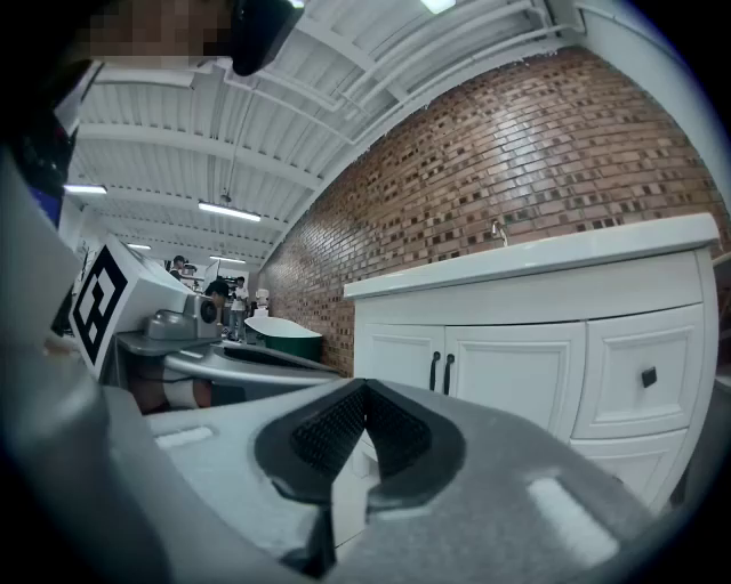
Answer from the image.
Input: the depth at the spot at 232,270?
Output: 427 cm.
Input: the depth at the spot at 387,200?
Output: 123 cm.
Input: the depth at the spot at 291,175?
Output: 213 cm.
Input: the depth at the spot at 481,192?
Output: 73 cm.
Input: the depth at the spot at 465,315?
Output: 35 cm.
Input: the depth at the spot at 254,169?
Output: 202 cm.
